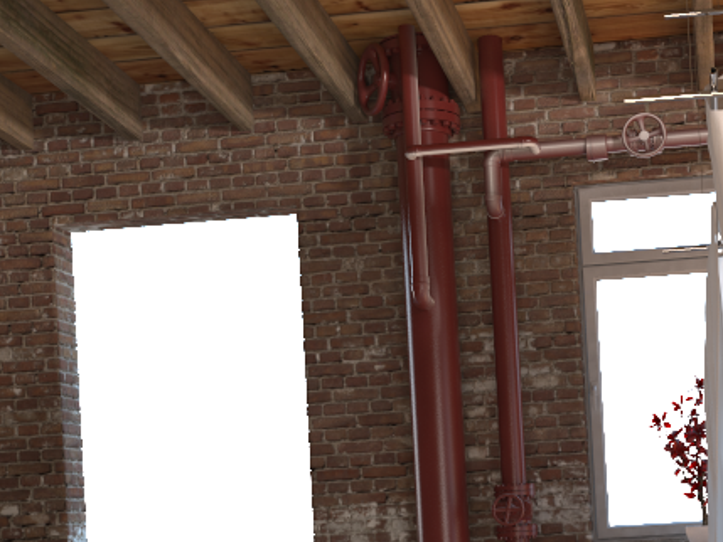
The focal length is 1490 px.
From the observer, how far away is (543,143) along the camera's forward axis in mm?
7174

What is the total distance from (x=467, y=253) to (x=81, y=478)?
2.39 m

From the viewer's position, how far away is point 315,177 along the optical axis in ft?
25.7

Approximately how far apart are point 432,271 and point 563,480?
1.21m

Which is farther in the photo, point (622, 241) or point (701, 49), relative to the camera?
point (622, 241)

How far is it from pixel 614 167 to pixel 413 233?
3.62 ft

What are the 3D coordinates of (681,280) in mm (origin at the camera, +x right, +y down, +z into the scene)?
(1589, 31, 7386)

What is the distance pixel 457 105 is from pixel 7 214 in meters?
2.45

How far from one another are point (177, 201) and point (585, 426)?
2401mm

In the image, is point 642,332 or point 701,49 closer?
point 701,49

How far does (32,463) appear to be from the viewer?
7.96 metres

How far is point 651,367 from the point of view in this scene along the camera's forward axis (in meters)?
7.35

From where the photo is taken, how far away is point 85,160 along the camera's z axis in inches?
321

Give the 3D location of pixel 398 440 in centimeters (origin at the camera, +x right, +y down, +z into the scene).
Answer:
(18, 84, 751)

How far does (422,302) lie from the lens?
23.4 feet

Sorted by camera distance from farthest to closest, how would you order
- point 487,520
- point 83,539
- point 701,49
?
point 83,539
point 487,520
point 701,49

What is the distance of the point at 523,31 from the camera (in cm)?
743

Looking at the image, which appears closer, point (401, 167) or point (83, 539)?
point (401, 167)

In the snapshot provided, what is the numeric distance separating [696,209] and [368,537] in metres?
2.33

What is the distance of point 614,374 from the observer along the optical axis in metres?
7.39

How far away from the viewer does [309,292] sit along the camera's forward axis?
7745 millimetres

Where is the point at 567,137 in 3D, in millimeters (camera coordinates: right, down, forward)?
(1021, -669, 7550)

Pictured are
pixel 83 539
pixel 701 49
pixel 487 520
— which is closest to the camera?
pixel 701 49
